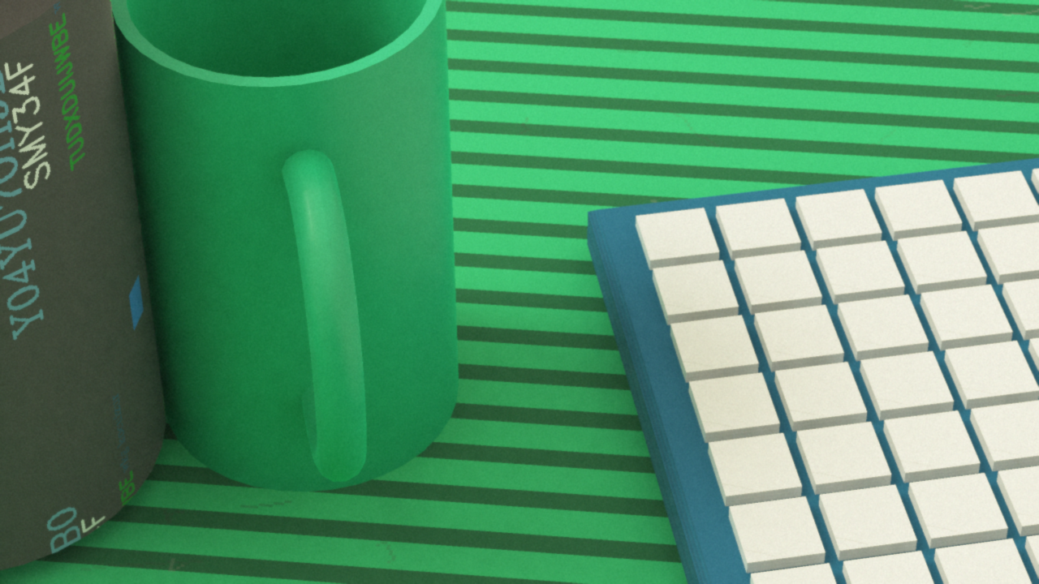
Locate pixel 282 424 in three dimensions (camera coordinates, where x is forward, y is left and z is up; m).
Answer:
(0.567, 0.050, -0.028)

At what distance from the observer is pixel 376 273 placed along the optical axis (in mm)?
546

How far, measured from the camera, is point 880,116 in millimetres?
677

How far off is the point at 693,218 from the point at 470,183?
0.065 metres

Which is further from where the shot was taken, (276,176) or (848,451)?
(848,451)

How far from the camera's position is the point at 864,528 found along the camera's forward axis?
1.792 feet

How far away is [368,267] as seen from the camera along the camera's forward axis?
544 mm

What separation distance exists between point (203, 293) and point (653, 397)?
0.101 metres

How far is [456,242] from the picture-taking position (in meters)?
0.642

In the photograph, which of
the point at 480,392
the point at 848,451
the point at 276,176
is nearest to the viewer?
the point at 276,176

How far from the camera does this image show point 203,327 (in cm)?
55.6

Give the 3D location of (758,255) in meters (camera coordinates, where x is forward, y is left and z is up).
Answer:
(0.615, -0.054, 0.008)

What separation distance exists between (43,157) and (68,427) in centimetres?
6.6

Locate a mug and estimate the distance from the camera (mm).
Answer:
(274, 184), 524 mm

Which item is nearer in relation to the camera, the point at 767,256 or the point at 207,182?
the point at 207,182

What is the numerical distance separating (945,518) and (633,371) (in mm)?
81

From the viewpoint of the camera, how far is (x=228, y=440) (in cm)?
57.5

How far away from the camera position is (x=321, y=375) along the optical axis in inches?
20.10
